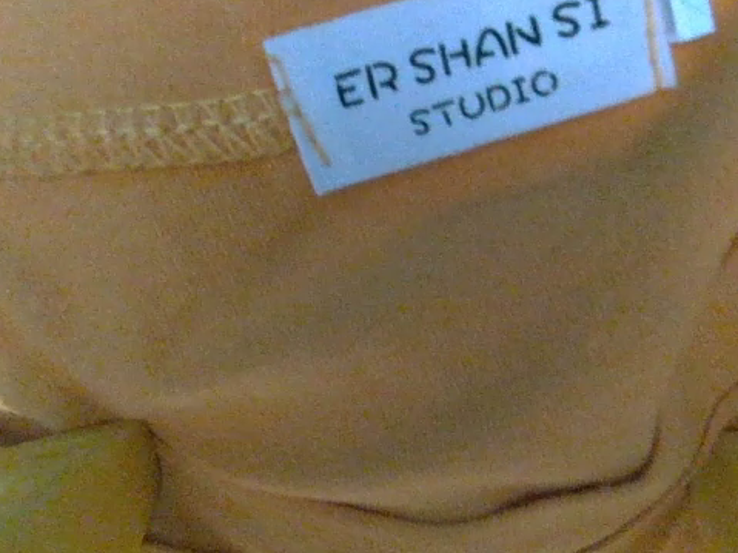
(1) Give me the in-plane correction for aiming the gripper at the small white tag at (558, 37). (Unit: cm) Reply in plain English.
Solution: 1.6 cm to the right and 6.1 cm up, then it's aligned.
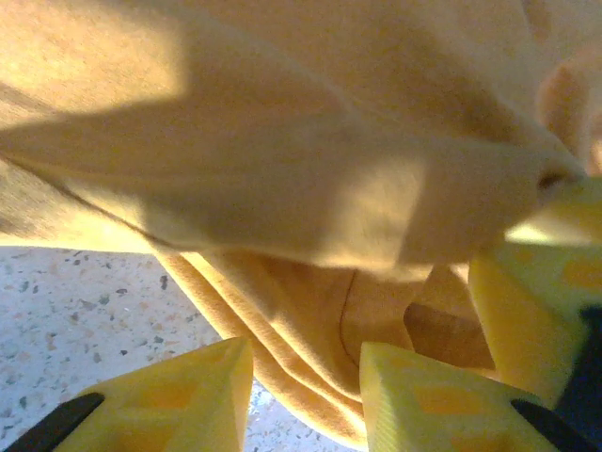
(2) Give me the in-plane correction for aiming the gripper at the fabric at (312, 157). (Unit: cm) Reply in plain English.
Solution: 0.1 cm to the right and 5.1 cm up, then it's aligned.
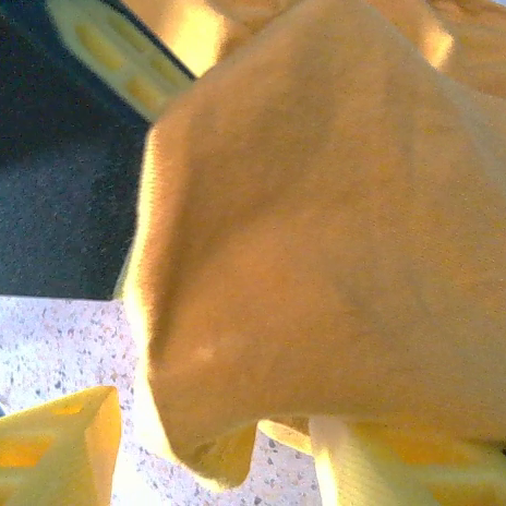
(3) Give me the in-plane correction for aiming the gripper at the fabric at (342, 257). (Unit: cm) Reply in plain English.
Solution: 2.1 cm to the right and 4.0 cm up, then it's aligned.
